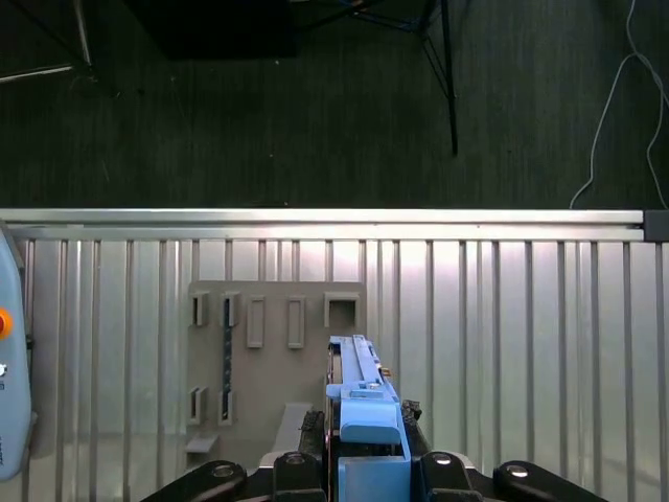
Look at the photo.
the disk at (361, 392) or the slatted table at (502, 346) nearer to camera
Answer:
The disk
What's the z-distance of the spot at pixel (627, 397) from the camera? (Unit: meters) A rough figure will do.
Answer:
0.49 meters
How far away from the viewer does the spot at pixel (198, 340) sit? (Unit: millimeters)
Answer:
477 millimeters
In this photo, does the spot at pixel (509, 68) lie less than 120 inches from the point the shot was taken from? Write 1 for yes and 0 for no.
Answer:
1
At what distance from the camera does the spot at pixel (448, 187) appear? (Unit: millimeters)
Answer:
1307 millimeters
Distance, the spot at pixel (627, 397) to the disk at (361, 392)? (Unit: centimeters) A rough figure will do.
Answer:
50 centimeters
